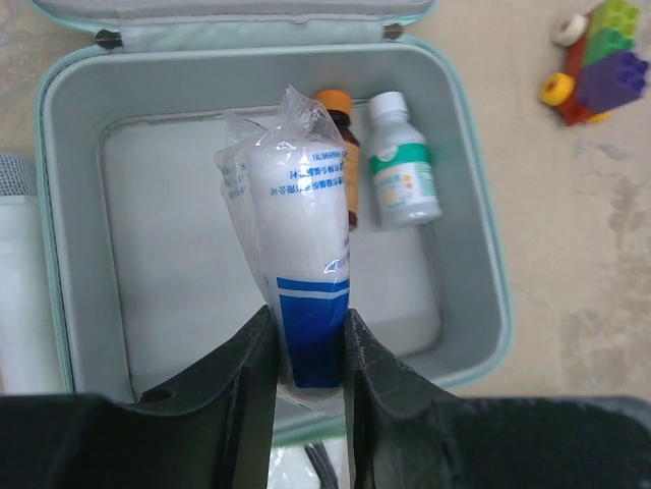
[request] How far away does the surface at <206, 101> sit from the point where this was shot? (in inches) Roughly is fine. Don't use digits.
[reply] Eleven inches
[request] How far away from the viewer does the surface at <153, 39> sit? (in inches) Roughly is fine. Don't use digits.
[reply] Nine inches
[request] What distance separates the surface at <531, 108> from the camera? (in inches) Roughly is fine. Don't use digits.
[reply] Fifteen inches
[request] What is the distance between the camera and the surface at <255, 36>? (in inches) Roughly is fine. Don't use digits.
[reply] Nine inches
